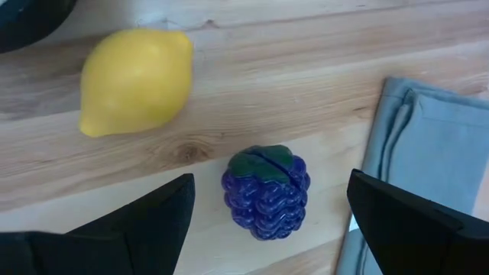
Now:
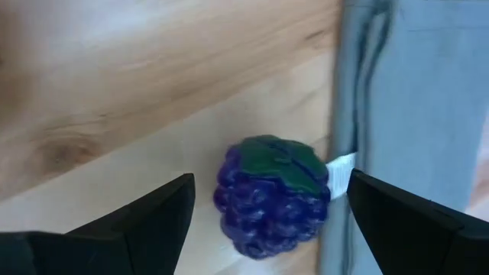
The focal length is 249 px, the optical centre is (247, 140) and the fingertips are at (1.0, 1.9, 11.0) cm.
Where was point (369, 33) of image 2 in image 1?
[397, 115]
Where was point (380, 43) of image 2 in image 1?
[404, 123]
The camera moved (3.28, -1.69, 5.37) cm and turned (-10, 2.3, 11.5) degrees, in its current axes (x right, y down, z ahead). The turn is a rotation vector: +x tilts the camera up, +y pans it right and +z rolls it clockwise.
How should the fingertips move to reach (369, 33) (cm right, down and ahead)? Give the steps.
Match in image 1: (397, 115)
Lens distortion: small
Corrected for the turn = (397, 115) rotated by (10, -2.3, -11.5) degrees = (377, 42)
Shift in y = 42 - 33 = 9 px, too small to triangulate
Depth by eye: about 12.0 cm
Right of the camera = (x - centre x) * depth / focal length = (369 - 247) * 12.0 / 249 = 5.9 cm
Down from the camera = (y - centre y) * depth / focal length = (33 - 140) * 12.0 / 249 = -5.2 cm
Offset = (right, down, depth) - fingertips = (5.9, -5.2, 12.0) - (1.0, 1.9, 11.0) = (4.9, -7.1, 1.0) cm
Between the fingers? no
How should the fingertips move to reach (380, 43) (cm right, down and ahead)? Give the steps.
Match in image 1: (404, 123)
Lens distortion: small
Corrected for the turn = (404, 123) rotated by (10, -2.3, -11.5) degrees = (385, 49)
Shift in y = 49 - 43 = 6 px, too small to triangulate
Depth by eye: about 12.1 cm
Right of the camera = (x - centre x) * depth / focal length = (380 - 247) * 12.1 / 249 = 6.5 cm
Down from the camera = (y - centre y) * depth / focal length = (43 - 140) * 12.1 / 249 = -4.7 cm
Offset = (right, down, depth) - fingertips = (6.5, -4.7, 12.1) - (1.0, 1.9, 11.0) = (5.5, -6.6, 1.1) cm
Between the fingers? no
